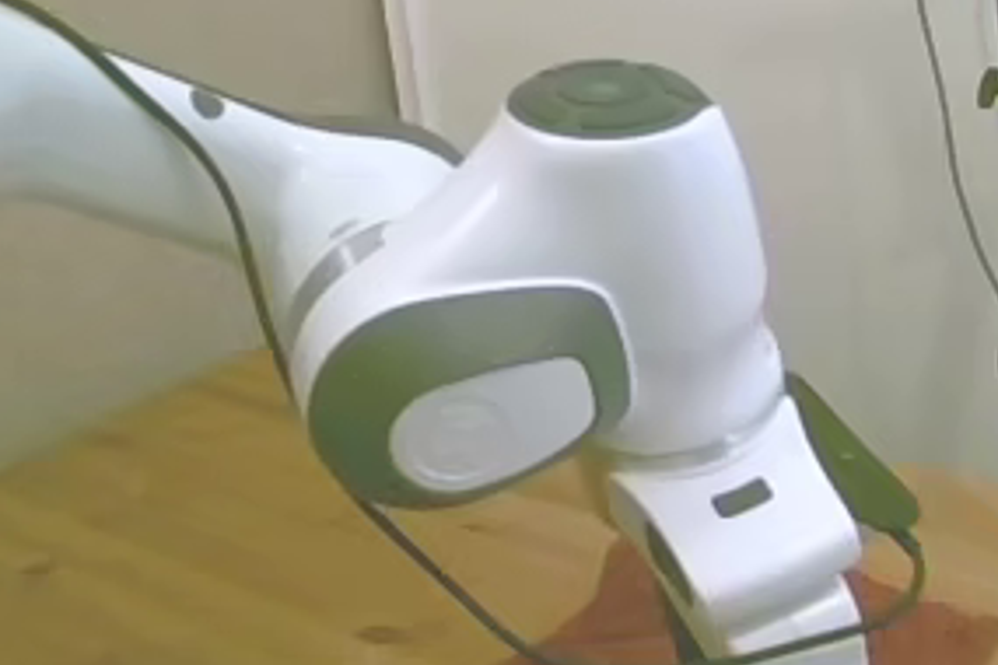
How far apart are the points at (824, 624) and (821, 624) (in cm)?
0.1
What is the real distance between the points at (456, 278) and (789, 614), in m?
0.172
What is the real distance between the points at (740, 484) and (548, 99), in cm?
15.9
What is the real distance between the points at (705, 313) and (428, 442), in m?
0.105
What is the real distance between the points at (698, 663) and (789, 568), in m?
0.210
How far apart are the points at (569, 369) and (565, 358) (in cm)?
0.4
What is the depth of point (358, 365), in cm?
44.8
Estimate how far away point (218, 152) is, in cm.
52.4
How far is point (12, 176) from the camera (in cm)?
47.1
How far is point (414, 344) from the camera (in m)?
0.444
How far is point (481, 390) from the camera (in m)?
0.449
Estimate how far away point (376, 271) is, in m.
0.466
